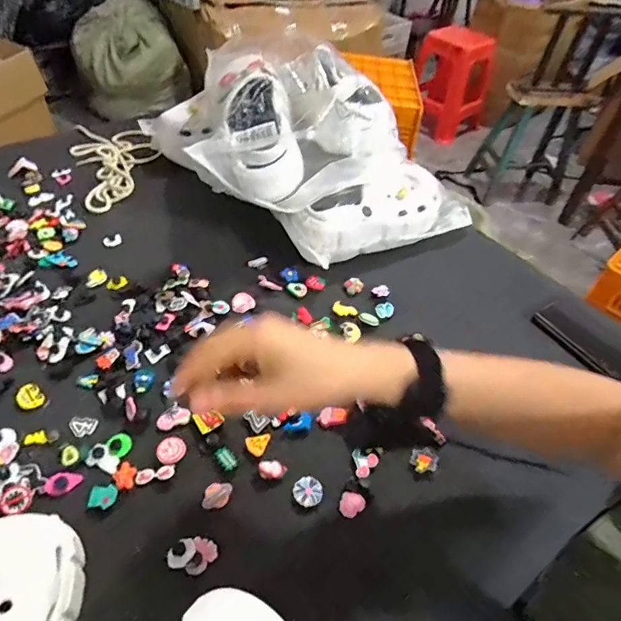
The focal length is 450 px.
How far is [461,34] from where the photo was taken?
7.386 ft

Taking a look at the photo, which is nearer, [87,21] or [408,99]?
[408,99]

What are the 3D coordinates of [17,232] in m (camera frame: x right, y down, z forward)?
(-0.417, -0.111, 0.636)

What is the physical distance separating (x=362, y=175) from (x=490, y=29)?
2.31 meters

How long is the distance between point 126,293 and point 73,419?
0.18 m

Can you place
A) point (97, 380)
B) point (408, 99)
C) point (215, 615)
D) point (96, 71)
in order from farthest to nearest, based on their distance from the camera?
point (96, 71)
point (408, 99)
point (97, 380)
point (215, 615)

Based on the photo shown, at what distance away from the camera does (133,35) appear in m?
2.06

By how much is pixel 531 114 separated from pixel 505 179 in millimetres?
312

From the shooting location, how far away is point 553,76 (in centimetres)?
190.4

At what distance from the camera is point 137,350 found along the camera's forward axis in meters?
0.51

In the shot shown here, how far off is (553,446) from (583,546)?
15.01 inches

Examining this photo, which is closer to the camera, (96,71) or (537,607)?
(537,607)

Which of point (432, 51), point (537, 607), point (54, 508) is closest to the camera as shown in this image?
point (54, 508)

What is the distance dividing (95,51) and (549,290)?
2.32 meters

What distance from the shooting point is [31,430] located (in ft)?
1.45

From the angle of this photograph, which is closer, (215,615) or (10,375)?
(215,615)

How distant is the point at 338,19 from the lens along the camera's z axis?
2105 mm

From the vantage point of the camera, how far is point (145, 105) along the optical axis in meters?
2.26

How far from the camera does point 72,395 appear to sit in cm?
47.0

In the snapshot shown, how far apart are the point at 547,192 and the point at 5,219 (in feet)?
7.26

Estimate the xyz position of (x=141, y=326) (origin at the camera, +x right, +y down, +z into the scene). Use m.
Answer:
(-0.201, 0.019, 0.534)

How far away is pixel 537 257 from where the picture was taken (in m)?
1.87

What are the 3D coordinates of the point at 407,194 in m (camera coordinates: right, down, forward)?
(0.140, -0.167, 0.643)
